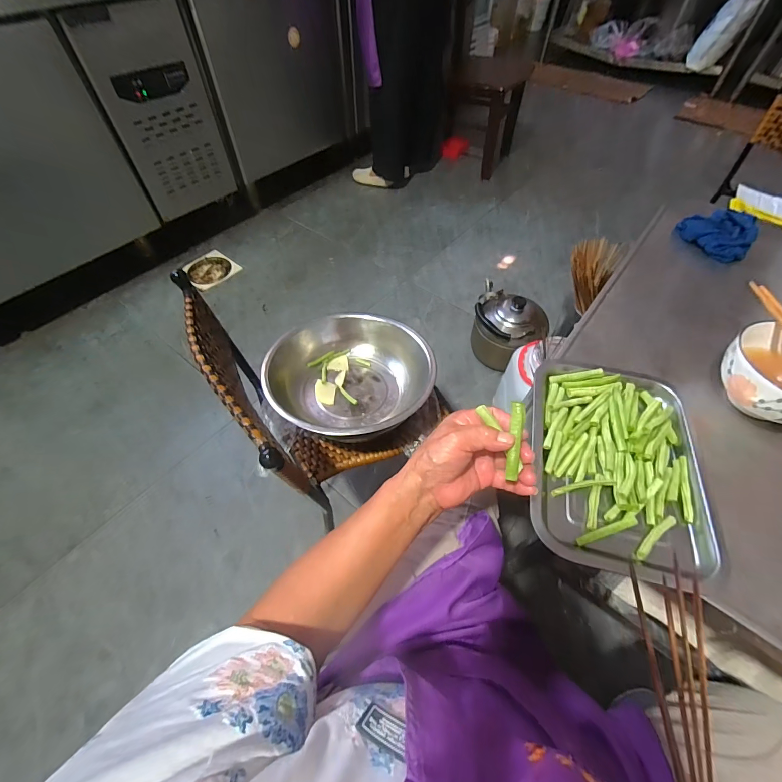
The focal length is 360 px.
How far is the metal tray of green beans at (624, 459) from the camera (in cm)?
41.6
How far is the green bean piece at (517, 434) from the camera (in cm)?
31.6
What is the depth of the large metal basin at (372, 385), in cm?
65.6
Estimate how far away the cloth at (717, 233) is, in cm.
66.7
